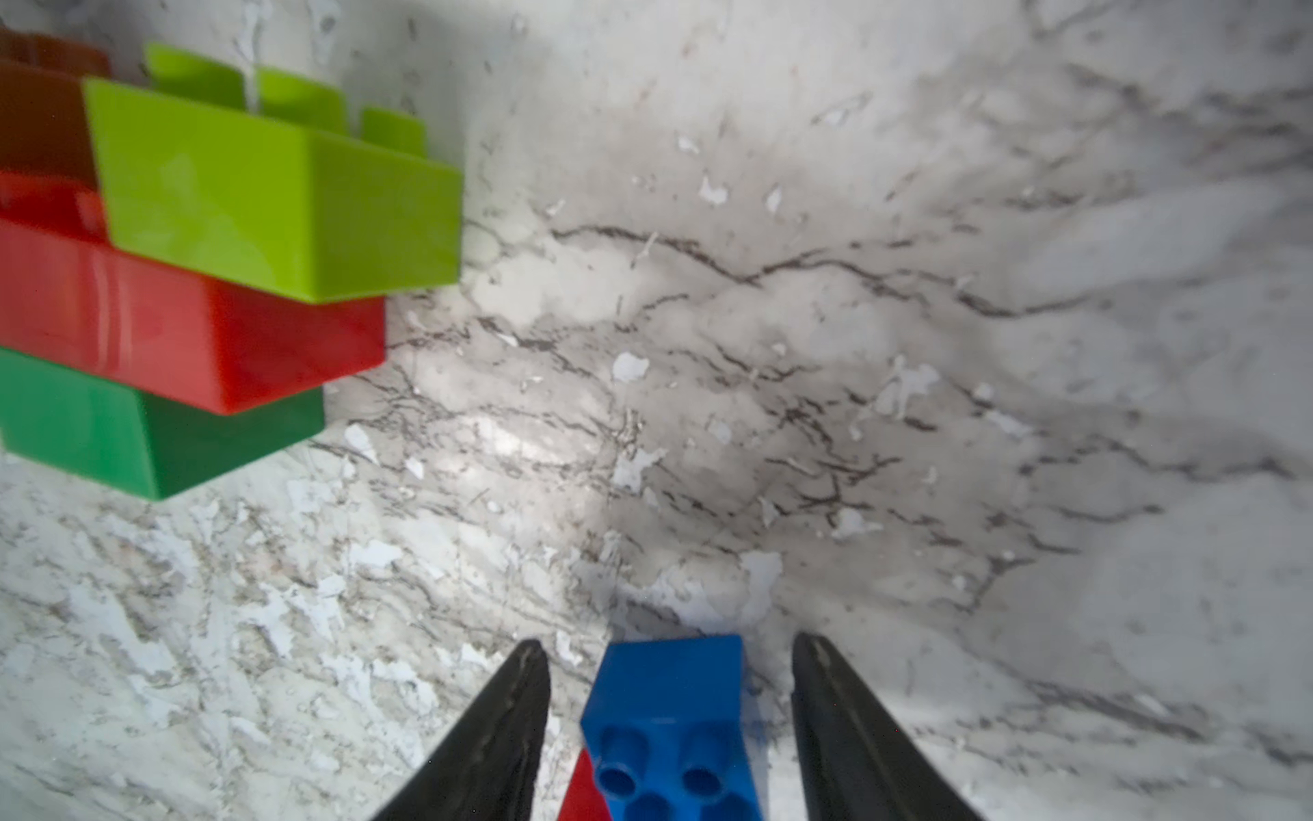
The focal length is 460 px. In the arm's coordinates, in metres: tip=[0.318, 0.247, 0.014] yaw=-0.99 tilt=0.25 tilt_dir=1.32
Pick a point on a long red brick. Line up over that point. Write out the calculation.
Long red brick: at (177, 327)
Where the gripper would land: (669, 641)
Gap right in the picture ≈ -0.065 m
Gap up in the picture ≈ 0.067 m
Picture right, in the arm's axes = (cos(yaw), sin(yaw)) = (cos(-0.99), sin(-0.99)) = (0.549, -0.836)
Picture up, in the arm's axes = (-sin(yaw), cos(yaw)) = (0.836, 0.549)
Move = gap right * picture right + gap up * picture up = -0.065 * (0.549, -0.836) + 0.067 * (0.836, 0.549) = (0.020, 0.091) m
Goal = tip + move = (0.318, 0.247) + (0.020, 0.091) = (0.338, 0.338) m
Length of the move = sqrt(0.020^2 + 0.091^2) = 0.093 m
Lined up before moving (within 0.02 m)? 0.093 >= 0.02, so no
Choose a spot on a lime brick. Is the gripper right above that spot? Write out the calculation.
Lime brick: at (271, 198)
Where the gripper would land: (669, 641)
Gap right in the picture ≈ -0.044 m
Gap up in the picture ≈ 0.082 m
Picture right, in the arm's axes = (cos(yaw), sin(yaw)) = (cos(-0.99), sin(-0.99)) = (0.549, -0.836)
Picture up, in the arm's axes = (-sin(yaw), cos(yaw)) = (0.836, 0.549)
Move = gap right * picture right + gap up * picture up = -0.044 * (0.549, -0.836) + 0.082 * (0.836, 0.549) = (0.044, 0.082) m
Goal = tip + move = (0.318, 0.247) + (0.044, 0.082) = (0.362, 0.329) m
Length of the move = sqrt(0.044^2 + 0.082^2) = 0.093 m
Lined up (within 0.02 m)? 0.093 >= 0.02, so no
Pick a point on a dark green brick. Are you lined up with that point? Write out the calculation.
Dark green brick: at (142, 433)
Where the gripper would land: (669, 641)
Gap right in the picture ≈ -0.079 m
Gap up in the picture ≈ 0.052 m
Picture right, in the arm's axes = (cos(yaw), sin(yaw)) = (cos(-0.99), sin(-0.99)) = (0.549, -0.836)
Picture up, in the arm's axes = (-sin(yaw), cos(yaw)) = (0.836, 0.549)
Move = gap right * picture right + gap up * picture up = -0.079 * (0.549, -0.836) + 0.052 * (0.836, 0.549) = (0.000, 0.095) m
Goal = tip + move = (0.318, 0.247) + (0.000, 0.095) = (0.318, 0.342) m
Length of the move = sqrt(0.000^2 + 0.095^2) = 0.095 m
Lined up (within 0.02 m)? 0.095 >= 0.02, so no
